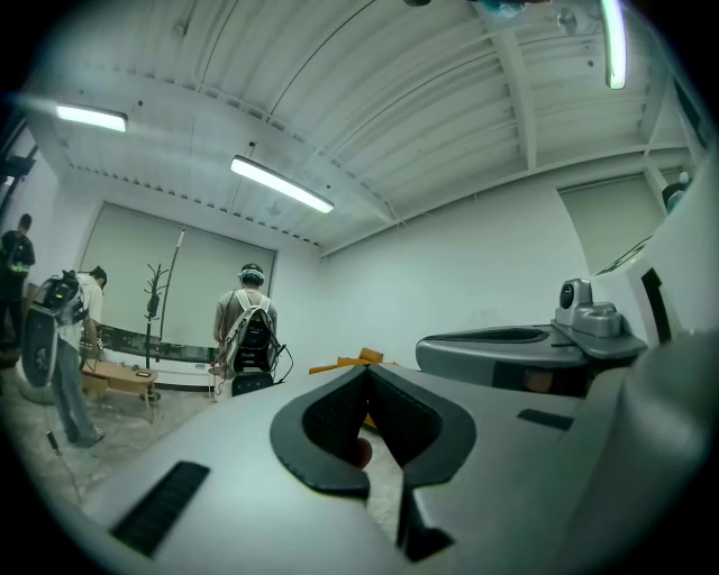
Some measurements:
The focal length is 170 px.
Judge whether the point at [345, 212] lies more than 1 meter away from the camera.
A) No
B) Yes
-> B
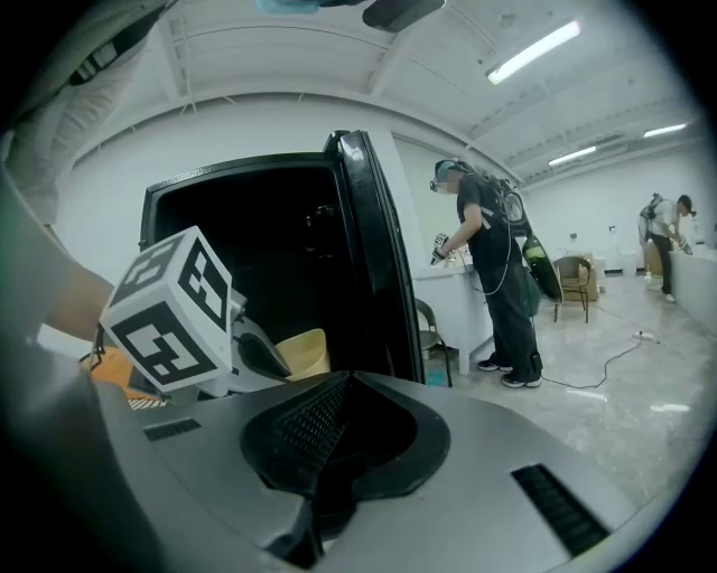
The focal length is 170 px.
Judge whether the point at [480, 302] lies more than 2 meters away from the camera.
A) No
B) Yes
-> A
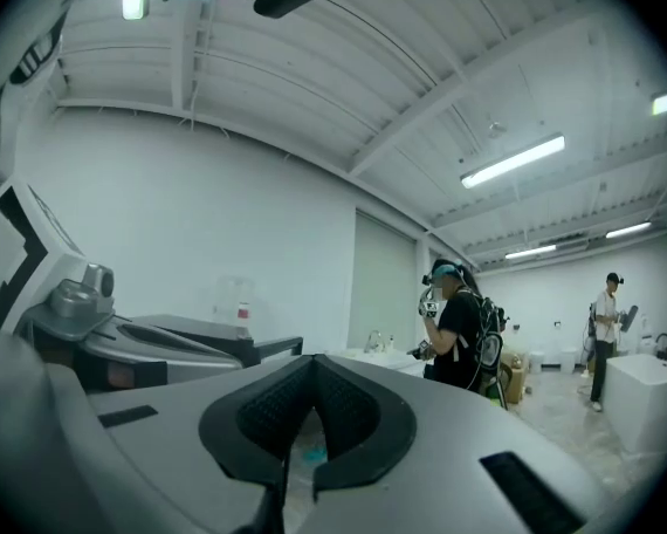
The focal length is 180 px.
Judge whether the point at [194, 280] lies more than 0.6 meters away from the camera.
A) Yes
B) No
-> A
